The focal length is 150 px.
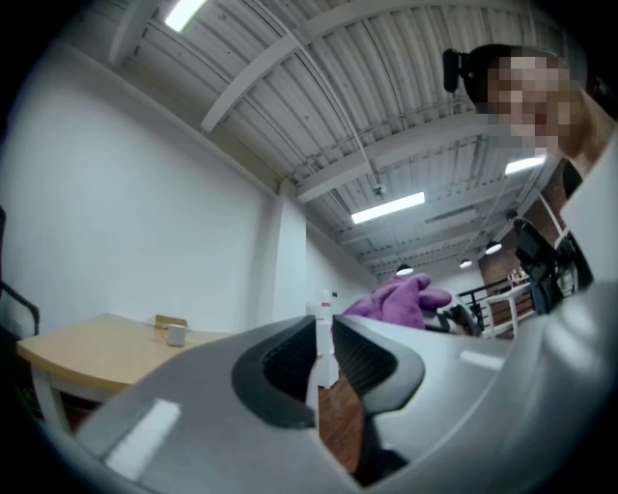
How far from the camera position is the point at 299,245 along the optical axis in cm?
195.9

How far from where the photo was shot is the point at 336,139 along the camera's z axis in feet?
5.43

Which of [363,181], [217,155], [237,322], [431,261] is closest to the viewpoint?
[237,322]

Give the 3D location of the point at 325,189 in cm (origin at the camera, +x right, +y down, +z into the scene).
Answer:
(13.6, -82.0, 205.1)

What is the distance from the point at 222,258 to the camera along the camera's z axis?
1.24 meters

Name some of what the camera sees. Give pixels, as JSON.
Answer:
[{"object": "mug", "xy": [175, 335]}, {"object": "cloth", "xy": [396, 300]}]

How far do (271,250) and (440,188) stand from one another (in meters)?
3.34

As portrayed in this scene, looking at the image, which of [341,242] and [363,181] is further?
[341,242]

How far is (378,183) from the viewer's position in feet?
7.63

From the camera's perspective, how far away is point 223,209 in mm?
1360

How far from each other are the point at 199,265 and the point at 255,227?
804 millimetres

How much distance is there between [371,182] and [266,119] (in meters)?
1.88

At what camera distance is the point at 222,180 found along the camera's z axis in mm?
1405

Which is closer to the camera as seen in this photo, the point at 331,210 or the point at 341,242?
the point at 331,210

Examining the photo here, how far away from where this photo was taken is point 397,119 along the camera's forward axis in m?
1.34

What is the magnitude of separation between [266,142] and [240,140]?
0.35 m

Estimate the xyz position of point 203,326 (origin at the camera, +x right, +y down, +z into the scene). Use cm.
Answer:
(-90.9, 65.5, 90.1)

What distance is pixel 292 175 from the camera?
6.974ft
